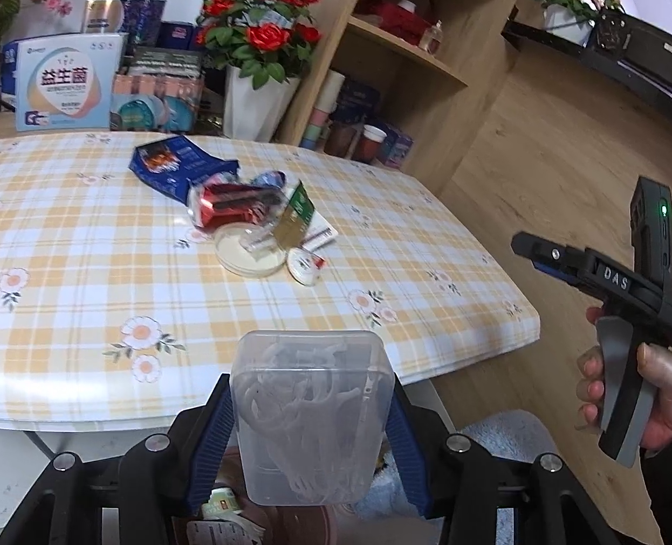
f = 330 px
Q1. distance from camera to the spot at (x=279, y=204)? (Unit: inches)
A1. 17.0 in

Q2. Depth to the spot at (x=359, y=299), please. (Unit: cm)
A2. 43.0 cm

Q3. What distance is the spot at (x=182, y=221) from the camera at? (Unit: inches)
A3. 16.0 in

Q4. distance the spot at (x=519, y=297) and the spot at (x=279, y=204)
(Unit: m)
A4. 0.560 m

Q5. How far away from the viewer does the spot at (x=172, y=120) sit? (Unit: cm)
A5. 59.9 cm

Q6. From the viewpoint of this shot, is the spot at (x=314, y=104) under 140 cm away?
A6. Yes

